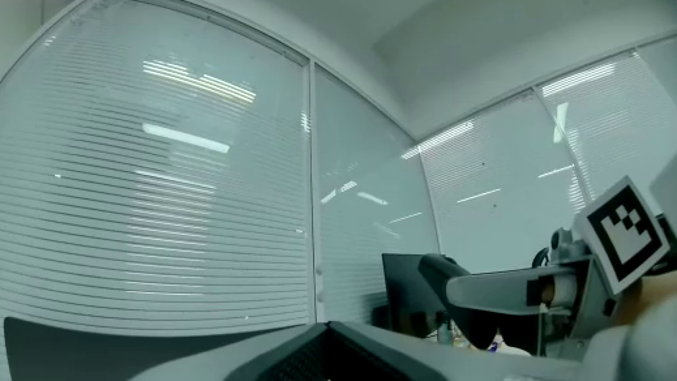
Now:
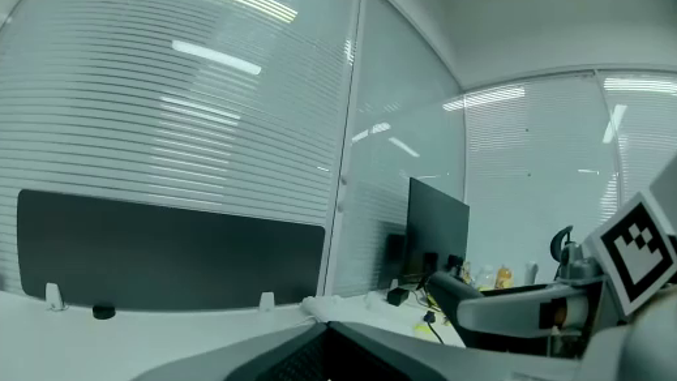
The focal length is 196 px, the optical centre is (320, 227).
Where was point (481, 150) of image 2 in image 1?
[445, 193]
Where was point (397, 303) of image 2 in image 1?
hidden
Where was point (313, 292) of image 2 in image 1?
hidden
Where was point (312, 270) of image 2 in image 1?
hidden
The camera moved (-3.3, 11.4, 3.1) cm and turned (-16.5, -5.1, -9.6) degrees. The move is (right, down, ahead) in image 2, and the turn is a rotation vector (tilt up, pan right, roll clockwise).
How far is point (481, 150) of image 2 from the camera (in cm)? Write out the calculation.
Match in image 1: (445, 193)
Lens distortion: too large to triangulate
Depth by eye ~ 121.0 cm
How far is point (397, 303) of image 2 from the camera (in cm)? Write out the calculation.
Match in image 1: hidden, so can't triangulate
Depth by eye ~ 57.7 cm
